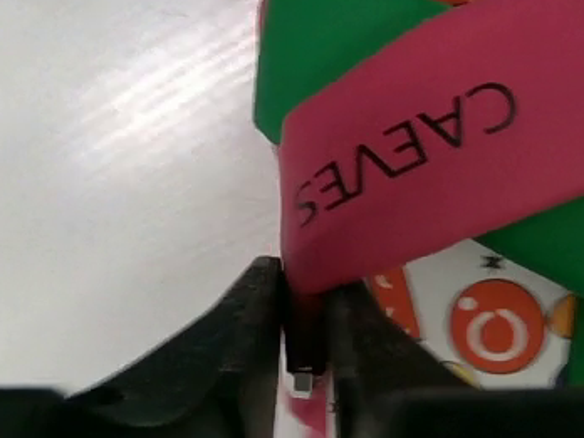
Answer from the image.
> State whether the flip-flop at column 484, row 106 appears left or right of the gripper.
right
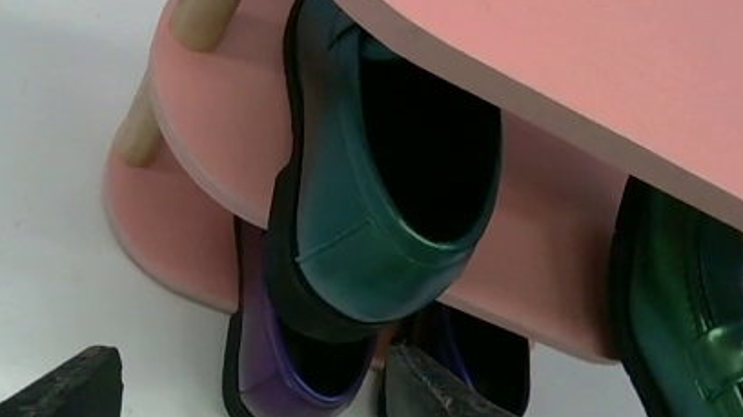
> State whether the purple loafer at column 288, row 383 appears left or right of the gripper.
right
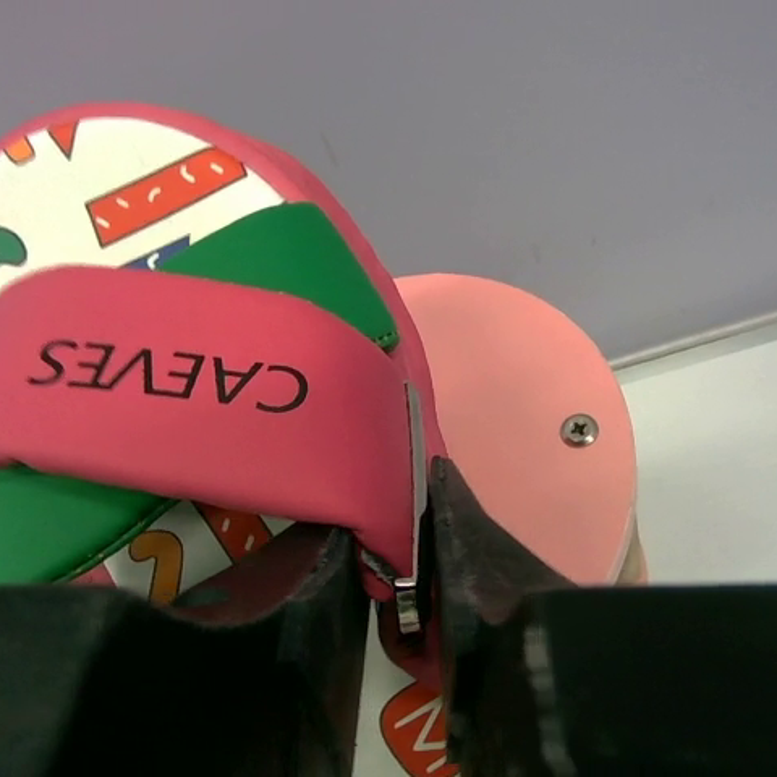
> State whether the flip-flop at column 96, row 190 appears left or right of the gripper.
left
